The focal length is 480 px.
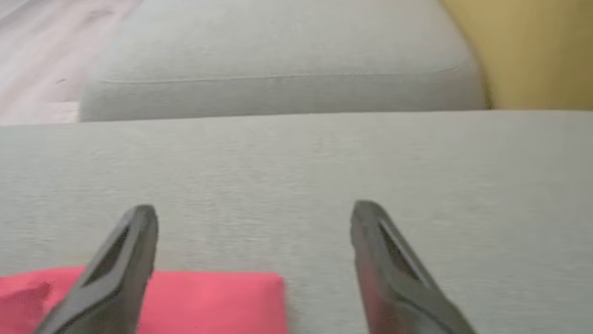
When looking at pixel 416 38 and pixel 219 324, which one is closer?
pixel 219 324

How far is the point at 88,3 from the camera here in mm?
2162

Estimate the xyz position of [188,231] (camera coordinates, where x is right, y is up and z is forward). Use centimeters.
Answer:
(-7.1, -4.3, 31.1)

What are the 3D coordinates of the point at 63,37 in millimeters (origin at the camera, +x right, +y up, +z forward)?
(-901, 500, 1788)

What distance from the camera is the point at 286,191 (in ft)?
1.134

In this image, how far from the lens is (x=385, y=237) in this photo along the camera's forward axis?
9.9 cm

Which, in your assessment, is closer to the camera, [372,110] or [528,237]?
[528,237]

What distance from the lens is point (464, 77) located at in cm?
65.3

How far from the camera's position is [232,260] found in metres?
0.290

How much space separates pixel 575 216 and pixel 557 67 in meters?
0.302

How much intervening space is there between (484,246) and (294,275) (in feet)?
0.388

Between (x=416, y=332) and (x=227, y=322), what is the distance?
162mm

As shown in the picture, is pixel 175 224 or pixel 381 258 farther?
pixel 175 224

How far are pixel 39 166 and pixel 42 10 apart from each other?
6.895 feet

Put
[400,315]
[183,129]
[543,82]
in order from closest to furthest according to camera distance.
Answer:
[400,315] < [183,129] < [543,82]

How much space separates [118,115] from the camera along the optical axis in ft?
2.118

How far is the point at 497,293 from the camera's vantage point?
0.899ft

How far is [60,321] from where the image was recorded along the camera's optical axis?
0.073 m

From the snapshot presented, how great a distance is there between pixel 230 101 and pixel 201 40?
11.8cm

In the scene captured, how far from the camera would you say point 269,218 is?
1.053 ft

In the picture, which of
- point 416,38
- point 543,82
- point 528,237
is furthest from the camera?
point 416,38

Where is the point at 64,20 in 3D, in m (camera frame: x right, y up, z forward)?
(-0.991, 0.628, 1.977)

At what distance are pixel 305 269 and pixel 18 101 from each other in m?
1.375
